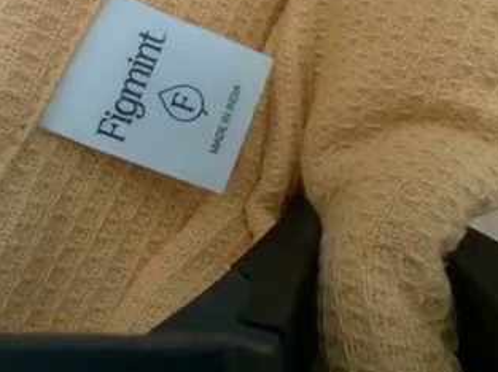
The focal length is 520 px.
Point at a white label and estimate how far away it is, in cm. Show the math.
Position in the image: (156, 89)
Edges: (73, 57), (247, 131)
Span in pixels = √((247 − 73)² + (131 − 57)²) = 189 px
Physical span ≈ 3.5 cm
Distance = focal length × physical span / span in pixels = 520 × 3.5 / 189 = 9.6 cm
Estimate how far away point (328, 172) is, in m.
0.095
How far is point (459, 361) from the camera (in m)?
0.074
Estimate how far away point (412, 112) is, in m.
0.092
